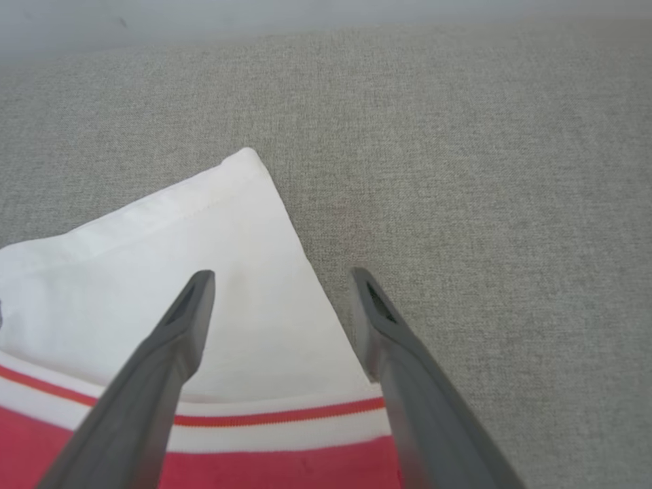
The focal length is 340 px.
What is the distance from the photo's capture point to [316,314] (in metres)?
0.129

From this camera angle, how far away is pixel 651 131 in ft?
0.548

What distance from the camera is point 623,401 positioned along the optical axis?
12.2cm

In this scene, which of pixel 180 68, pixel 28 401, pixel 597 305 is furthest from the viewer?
pixel 180 68

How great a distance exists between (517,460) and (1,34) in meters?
0.558

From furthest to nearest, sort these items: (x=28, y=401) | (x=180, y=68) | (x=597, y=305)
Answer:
1. (x=180, y=68)
2. (x=597, y=305)
3. (x=28, y=401)

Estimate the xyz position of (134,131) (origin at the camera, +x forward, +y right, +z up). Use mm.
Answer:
(163, -96, 57)

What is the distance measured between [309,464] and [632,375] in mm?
123

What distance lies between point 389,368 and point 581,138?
0.506 feet

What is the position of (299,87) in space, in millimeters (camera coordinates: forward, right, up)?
(175, -14, 80)

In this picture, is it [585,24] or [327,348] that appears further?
[585,24]

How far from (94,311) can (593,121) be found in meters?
0.239

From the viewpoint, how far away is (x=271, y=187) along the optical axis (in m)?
0.146

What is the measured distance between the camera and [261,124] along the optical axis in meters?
0.164

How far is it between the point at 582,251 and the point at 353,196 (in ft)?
0.309

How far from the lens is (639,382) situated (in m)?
0.125

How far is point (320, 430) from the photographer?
114 millimetres

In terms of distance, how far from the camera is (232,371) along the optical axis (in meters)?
0.121

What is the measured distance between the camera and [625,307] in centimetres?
13.4

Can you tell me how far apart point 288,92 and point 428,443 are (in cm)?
16.4

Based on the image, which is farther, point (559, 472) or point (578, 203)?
point (578, 203)

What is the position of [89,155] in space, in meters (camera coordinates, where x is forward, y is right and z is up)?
(0.157, -0.117, 0.045)

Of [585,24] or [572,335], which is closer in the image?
[572,335]
